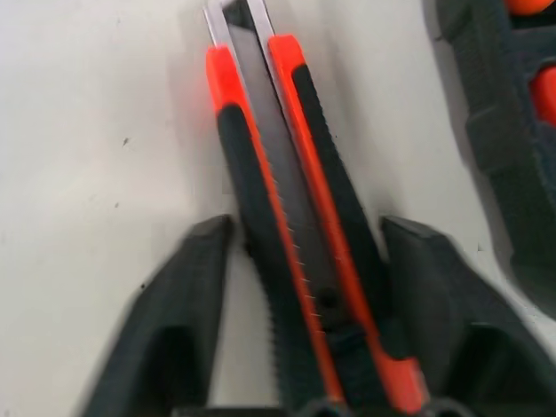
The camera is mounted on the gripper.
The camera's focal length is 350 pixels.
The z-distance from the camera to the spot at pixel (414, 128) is 10.6 centimeters.
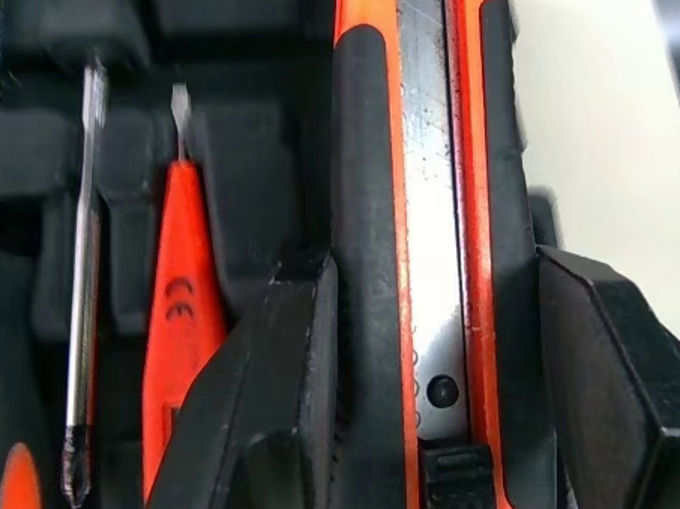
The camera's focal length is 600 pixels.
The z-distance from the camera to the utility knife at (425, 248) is 10.2 centimeters.
